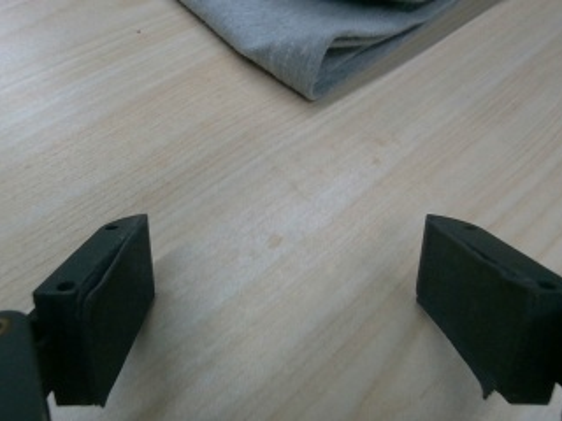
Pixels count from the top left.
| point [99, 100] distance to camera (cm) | 13.5 |
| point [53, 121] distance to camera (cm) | 12.9 |
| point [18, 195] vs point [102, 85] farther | point [102, 85] |
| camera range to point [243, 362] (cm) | 9.6 |
